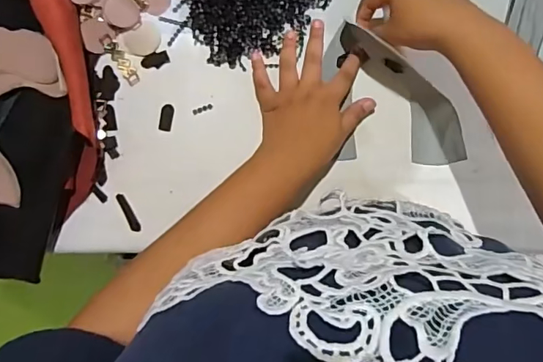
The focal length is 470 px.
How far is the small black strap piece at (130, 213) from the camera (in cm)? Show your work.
Edges: (119, 193), (138, 232)
Physical size ~ 4.4 cm
Apparent size = sqrt((138 - 119)**2 + (232 - 193)**2) = 43 px
Depth = focal length * physical size / apparent size = 470 * 4.4 / 43 = 48.1 cm
